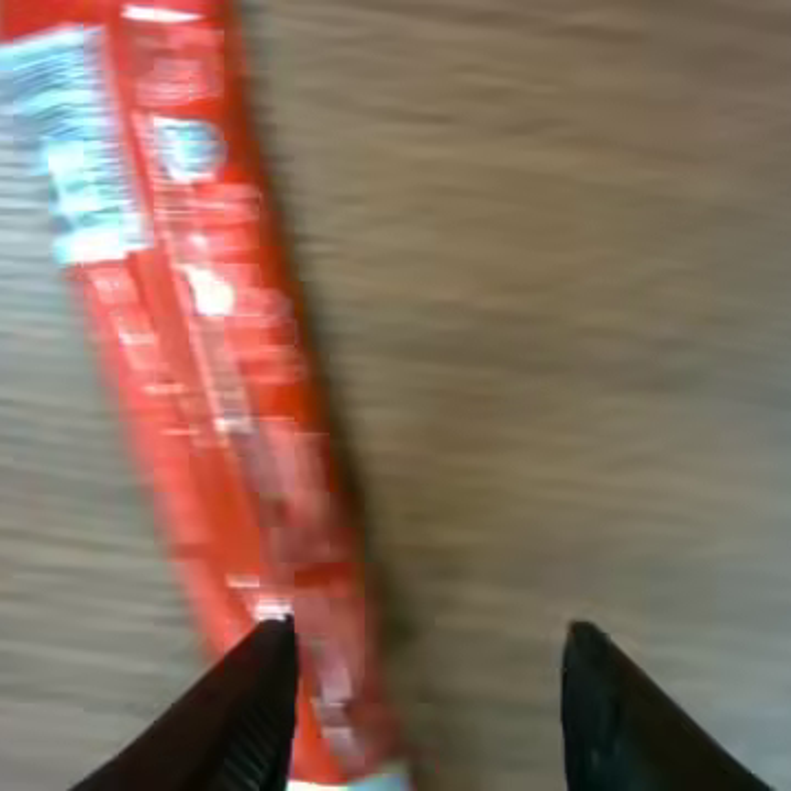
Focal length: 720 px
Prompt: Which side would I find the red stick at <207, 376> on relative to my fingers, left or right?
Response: Left!

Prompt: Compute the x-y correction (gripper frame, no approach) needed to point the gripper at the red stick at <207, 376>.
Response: 33 mm left; 29 mm up

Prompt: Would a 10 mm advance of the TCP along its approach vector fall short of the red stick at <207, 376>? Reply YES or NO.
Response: YES

